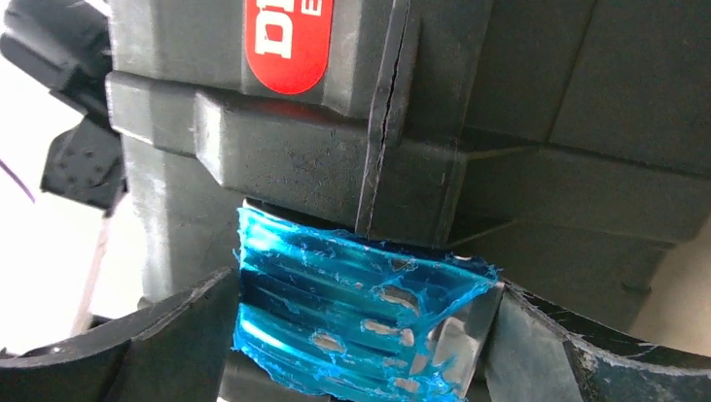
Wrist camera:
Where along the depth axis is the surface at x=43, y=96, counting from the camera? ~26.3 inches
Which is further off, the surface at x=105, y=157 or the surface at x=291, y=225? the surface at x=105, y=157
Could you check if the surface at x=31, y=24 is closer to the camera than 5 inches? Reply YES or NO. NO
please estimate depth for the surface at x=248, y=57 ~4.8 inches
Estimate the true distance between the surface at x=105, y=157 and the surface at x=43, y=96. ~18.8 inches
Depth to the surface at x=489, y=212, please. ~5.4 inches
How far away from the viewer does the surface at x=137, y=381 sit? ~2.9 inches
